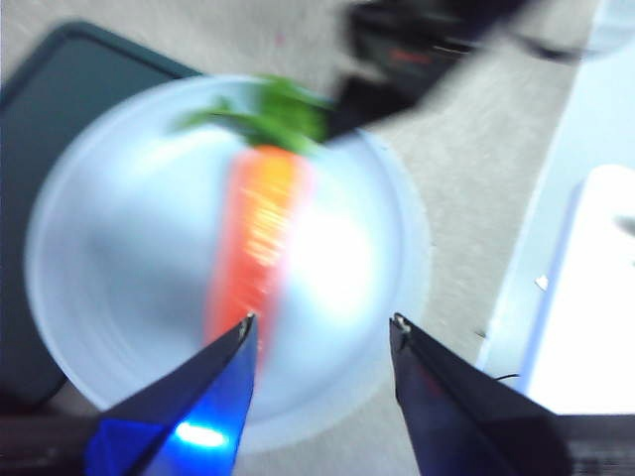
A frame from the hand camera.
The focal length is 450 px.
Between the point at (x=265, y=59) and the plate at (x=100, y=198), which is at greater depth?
The point at (x=265, y=59)

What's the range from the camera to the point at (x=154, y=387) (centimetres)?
8.9 centimeters

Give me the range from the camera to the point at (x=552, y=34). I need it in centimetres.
42.8 centimeters

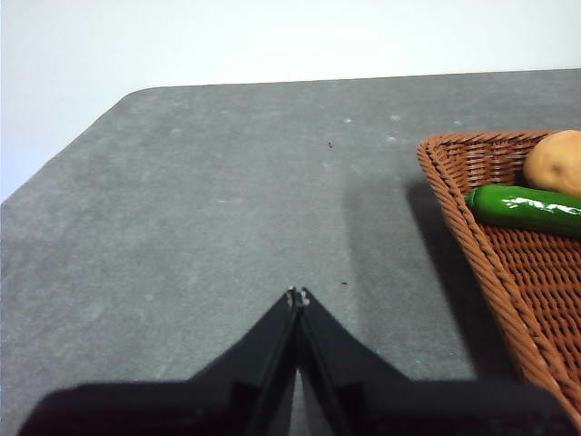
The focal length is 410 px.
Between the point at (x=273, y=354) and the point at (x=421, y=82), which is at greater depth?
The point at (x=421, y=82)

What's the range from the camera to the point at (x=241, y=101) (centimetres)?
66.4 centimeters

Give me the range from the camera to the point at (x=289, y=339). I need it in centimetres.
10.5 centimeters

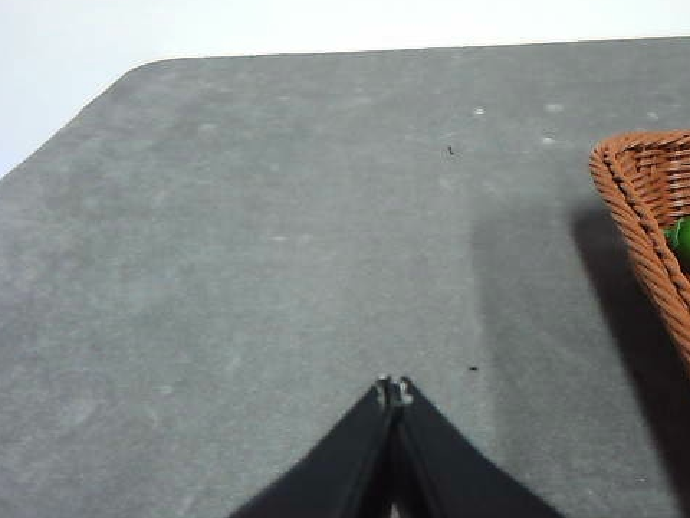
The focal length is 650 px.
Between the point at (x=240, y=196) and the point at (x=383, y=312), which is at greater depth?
The point at (x=240, y=196)

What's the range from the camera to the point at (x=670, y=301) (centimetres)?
23.0 centimeters

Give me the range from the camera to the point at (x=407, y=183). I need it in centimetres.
46.4 centimeters

